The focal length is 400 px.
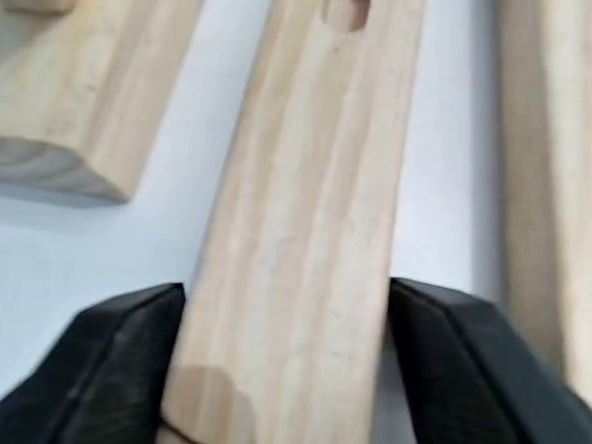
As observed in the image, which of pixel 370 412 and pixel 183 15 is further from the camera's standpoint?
pixel 183 15

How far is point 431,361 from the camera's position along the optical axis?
0.251 ft

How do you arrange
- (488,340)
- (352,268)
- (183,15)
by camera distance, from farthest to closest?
1. (183,15)
2. (352,268)
3. (488,340)

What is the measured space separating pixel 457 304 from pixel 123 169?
0.09m

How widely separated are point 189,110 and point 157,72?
1.3 cm

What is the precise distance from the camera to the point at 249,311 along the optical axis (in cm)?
7.8

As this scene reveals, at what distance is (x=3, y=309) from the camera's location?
0.10 metres

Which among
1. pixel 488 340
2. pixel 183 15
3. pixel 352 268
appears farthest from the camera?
pixel 183 15

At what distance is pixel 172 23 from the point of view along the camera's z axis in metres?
0.12

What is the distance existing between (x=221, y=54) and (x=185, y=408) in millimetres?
106

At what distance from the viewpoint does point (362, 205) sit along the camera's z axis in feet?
0.30

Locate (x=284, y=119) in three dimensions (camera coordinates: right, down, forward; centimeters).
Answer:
(-0.3, -2.3, 9.7)

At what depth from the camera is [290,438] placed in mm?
68

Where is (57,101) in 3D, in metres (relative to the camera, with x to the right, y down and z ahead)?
(-0.052, -0.026, 0.089)

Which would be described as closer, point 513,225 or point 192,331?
point 192,331

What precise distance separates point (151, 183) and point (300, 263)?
54mm

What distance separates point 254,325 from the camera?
77mm

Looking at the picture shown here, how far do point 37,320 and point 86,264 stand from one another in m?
0.02

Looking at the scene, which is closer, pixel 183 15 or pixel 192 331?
pixel 192 331

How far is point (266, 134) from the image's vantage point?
95 mm

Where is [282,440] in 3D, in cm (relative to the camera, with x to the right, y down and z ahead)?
(-0.2, 4.0, 6.8)

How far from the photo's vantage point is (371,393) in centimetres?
7.2
